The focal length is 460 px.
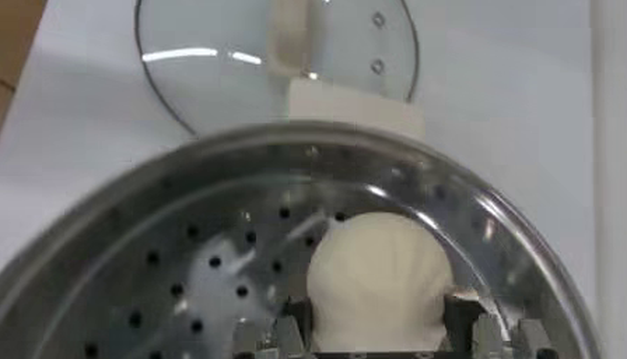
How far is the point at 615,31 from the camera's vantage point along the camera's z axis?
544 mm

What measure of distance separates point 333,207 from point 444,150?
24.1 cm

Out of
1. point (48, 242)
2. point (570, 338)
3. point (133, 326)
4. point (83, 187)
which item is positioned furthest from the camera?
point (83, 187)

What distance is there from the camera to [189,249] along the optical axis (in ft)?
0.877

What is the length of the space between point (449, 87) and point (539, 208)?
0.167 metres

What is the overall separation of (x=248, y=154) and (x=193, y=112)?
22.8 centimetres

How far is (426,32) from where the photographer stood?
1.717ft

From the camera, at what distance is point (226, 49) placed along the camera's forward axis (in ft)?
1.557

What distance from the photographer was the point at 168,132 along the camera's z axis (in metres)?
0.442

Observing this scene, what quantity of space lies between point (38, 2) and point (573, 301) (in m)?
1.406

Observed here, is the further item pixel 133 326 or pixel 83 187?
pixel 83 187

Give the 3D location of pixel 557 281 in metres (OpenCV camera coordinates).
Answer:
(0.130, 0.054, 0.231)

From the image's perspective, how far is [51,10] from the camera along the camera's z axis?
1.498 feet

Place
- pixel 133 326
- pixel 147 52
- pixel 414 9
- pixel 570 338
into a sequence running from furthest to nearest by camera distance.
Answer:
pixel 414 9 → pixel 147 52 → pixel 133 326 → pixel 570 338

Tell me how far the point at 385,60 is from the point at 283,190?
27.5cm

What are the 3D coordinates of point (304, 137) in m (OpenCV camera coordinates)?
(-0.004, -0.020, 0.229)

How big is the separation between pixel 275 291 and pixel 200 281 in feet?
0.138

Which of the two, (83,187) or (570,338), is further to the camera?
(83,187)

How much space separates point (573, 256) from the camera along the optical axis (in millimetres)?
474

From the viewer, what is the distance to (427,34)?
1.717 feet

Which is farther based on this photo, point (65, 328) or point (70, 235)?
point (65, 328)

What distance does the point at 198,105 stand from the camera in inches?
17.79

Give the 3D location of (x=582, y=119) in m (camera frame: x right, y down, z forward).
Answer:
(0.324, -0.073, 0.529)
